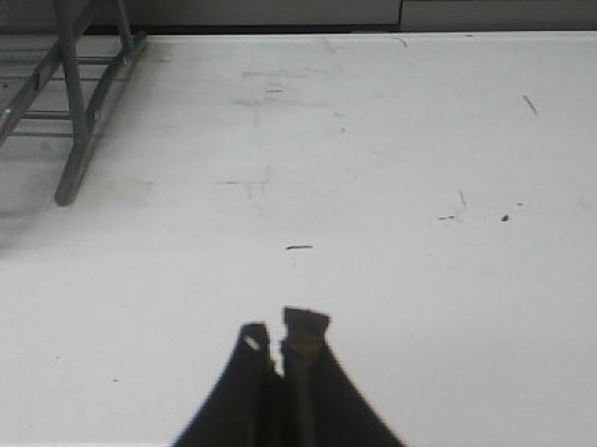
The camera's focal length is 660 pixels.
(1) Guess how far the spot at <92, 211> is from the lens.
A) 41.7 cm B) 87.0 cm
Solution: A
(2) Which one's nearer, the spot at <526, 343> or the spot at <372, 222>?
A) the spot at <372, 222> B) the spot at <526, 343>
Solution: B
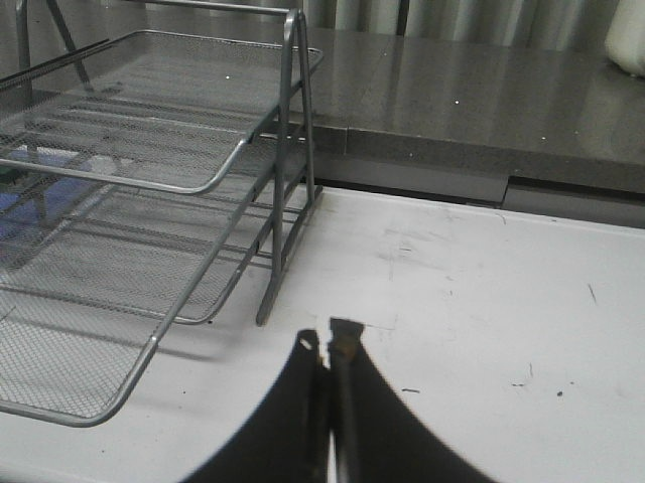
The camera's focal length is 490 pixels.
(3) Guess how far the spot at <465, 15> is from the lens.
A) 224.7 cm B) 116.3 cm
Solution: B
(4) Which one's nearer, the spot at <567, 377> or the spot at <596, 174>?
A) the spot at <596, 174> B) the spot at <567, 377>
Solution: B
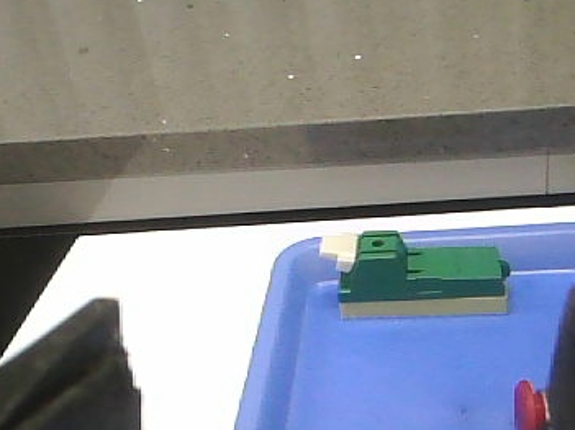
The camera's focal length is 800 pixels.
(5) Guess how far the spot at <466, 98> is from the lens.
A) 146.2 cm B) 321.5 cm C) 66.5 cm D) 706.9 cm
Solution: C
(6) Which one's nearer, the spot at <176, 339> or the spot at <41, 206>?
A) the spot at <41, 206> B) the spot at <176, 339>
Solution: B
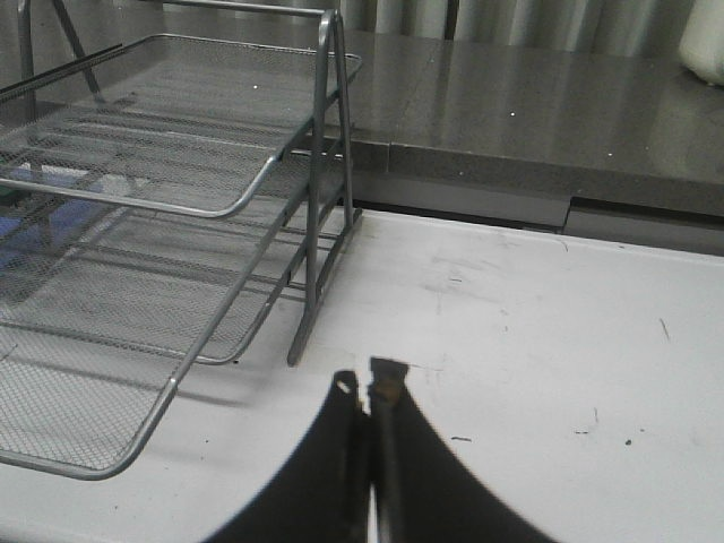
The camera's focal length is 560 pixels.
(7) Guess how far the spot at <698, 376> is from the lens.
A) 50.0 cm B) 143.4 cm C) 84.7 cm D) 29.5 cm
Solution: A
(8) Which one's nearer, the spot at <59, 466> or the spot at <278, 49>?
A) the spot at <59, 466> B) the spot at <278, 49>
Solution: A
